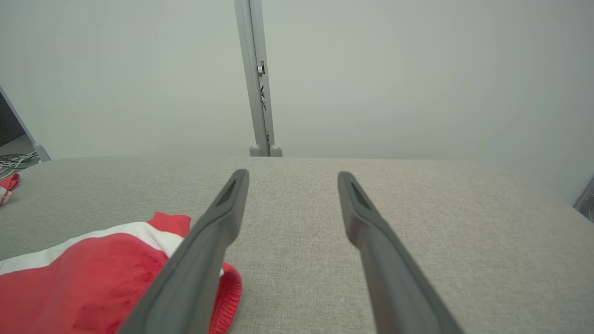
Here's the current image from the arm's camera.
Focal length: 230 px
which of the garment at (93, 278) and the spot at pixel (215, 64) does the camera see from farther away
the spot at pixel (215, 64)
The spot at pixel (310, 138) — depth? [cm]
70.6 cm
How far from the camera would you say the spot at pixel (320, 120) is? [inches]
26.3 in
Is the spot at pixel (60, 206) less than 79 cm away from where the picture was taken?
yep
